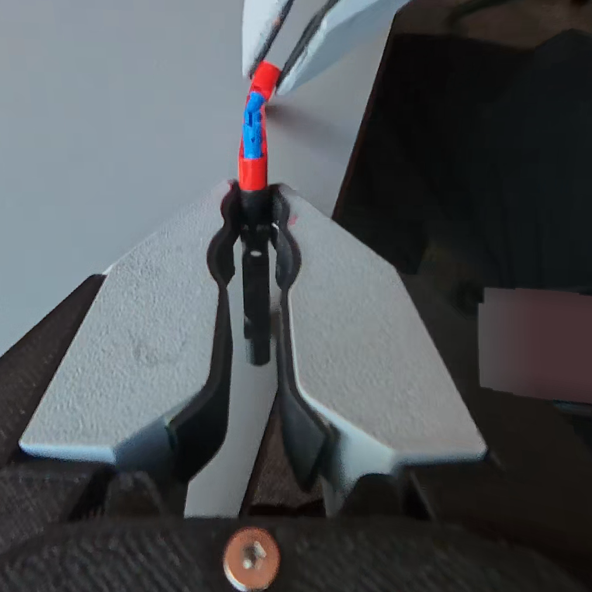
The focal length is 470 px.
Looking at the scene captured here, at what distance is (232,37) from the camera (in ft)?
0.72

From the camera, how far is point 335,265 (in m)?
0.10

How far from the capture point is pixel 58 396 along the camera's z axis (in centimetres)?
7.1

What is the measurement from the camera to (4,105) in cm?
19.9

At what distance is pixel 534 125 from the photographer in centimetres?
33.1

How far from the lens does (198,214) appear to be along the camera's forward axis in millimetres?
110

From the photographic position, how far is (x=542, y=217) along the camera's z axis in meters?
0.32

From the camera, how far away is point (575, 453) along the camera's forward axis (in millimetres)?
72

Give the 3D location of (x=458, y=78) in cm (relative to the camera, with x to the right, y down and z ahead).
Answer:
(12.8, -18.1, 37.0)

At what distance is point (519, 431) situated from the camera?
73mm
